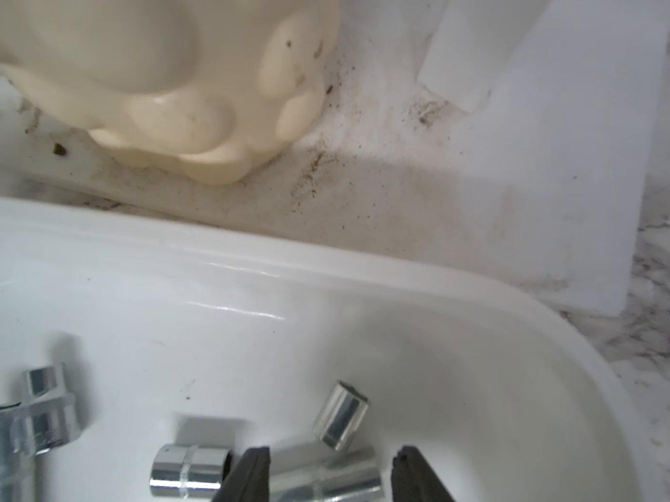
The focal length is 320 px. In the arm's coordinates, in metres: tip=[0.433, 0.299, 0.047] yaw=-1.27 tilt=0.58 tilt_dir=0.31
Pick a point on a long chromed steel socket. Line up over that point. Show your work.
Long chromed steel socket: pixel (331, 484)
Where the gripper would land: (324, 438)
Gap right in the image ≈ 0.003 m
Gap up in the image ≈ -0.014 m
Image right, in the arm's axes = (cos(yaw), sin(yaw)) = (cos(-1.27), sin(-1.27)) = (0.296, -0.955)
Image up, in the arm's axes = (-sin(yaw), cos(yaw)) = (0.955, 0.296)
Move = gap right × image right + gap up × image up = 0.003 × (0.296, -0.955) + (-0.014) × (0.955, 0.296) = (-0.012, -0.007) m
New position = tip + move = (0.433, 0.299) + (-0.012, -0.007) = (0.421, 0.292) m
Length of the move = √((-0.012)² + (-0.007)²) = 0.014 m
Lined up to begin with (within 0.02 m)? 0.014 < 0.02, so yes
